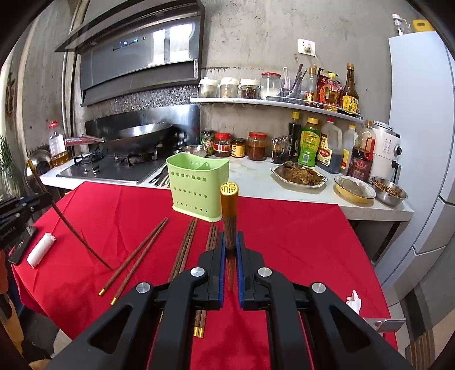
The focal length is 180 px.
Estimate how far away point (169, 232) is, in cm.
37.5
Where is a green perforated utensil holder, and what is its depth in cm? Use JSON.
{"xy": [196, 179], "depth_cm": 37.5}
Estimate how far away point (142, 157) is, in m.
0.729
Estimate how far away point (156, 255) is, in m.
0.313
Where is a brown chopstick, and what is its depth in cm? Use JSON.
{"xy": [131, 256], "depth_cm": 29.7}
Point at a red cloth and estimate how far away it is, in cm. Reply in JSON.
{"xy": [308, 242], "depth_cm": 35.5}
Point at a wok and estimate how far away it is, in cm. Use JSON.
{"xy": [138, 139], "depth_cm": 60.6}
